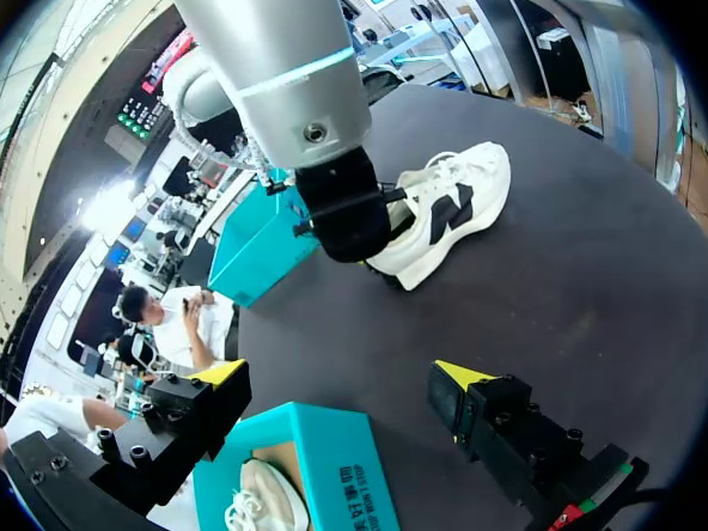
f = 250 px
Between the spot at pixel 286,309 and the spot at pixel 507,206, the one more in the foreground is the spot at pixel 507,206.
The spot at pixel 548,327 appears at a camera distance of 23.8 centimeters.
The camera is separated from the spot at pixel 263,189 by 83.7 centimeters.
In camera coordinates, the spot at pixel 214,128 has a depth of 428.4 centimeters.
